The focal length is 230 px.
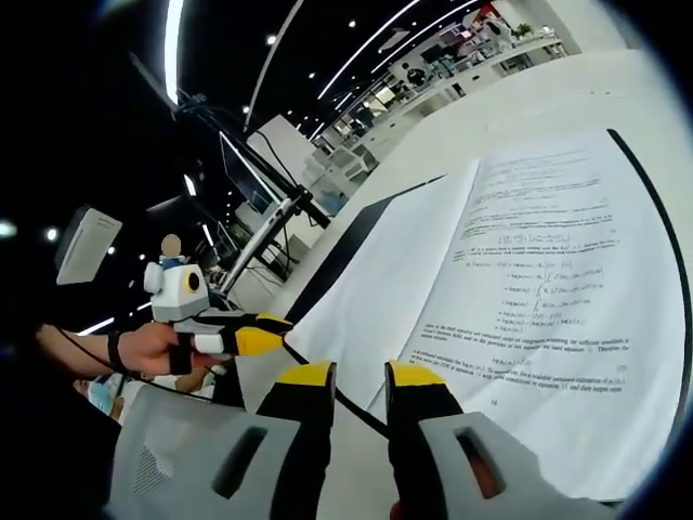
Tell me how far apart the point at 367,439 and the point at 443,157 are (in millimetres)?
428

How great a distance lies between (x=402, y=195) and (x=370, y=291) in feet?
0.688

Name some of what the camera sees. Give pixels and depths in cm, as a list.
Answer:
- printed page (541,281): 10.1 cm

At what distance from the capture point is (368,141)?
2625mm

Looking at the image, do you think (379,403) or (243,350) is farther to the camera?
(243,350)

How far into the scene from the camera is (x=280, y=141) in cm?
411.5

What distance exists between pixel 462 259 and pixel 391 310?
0.241ft

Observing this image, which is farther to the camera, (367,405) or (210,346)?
(210,346)

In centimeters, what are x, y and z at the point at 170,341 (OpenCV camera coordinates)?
(-21.8, 9.0, 19.3)

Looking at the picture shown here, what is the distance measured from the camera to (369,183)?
24.81 inches

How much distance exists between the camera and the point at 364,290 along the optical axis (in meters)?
0.249

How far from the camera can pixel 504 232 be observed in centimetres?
14.8

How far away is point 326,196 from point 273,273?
8.944 feet

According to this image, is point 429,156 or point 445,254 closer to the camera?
point 445,254

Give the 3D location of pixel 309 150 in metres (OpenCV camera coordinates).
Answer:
(-0.974, -2.430, 4.338)

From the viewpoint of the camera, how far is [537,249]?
0.115m

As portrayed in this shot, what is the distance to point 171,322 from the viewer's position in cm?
19.9

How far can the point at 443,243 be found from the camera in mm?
199
